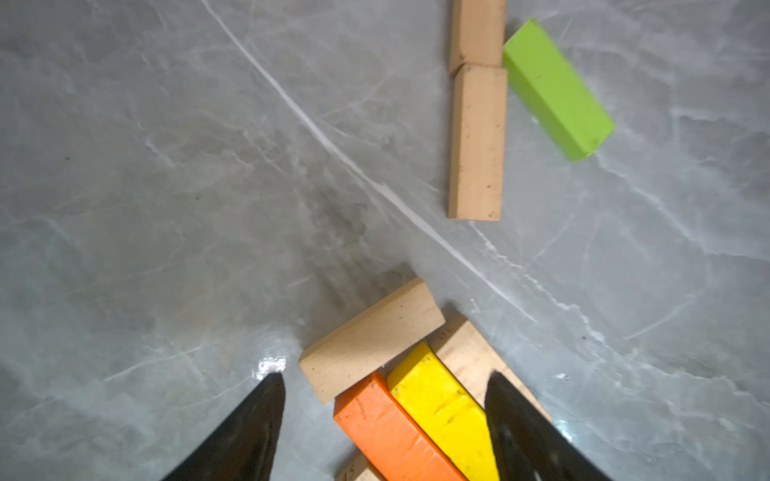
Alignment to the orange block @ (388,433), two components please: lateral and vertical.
Adjust 0.1 in to the right and 2.4 in down.
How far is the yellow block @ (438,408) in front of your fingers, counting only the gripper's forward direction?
Roughly 1.1 in.
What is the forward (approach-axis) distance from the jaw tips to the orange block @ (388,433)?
0.8 in.
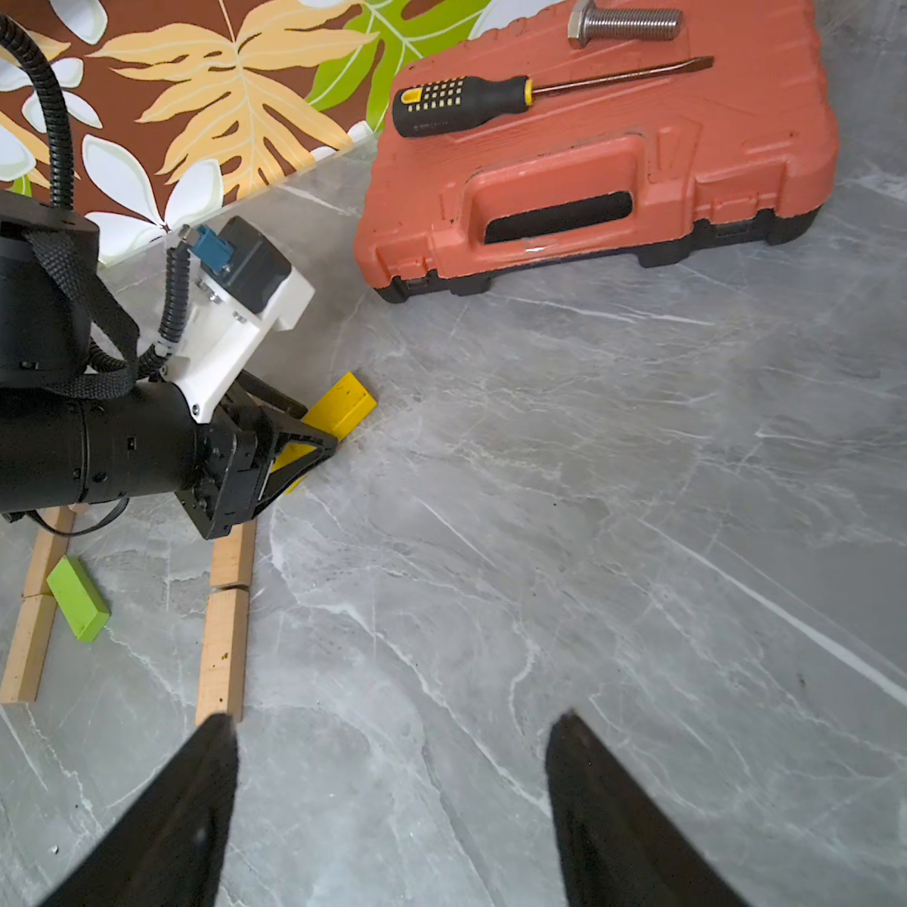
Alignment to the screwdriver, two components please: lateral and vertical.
Adjust 3.2 in to the right and 5.3 in up.
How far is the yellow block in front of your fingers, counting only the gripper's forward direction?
Roughly 10.8 in.
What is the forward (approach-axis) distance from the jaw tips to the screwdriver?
12.4 in.
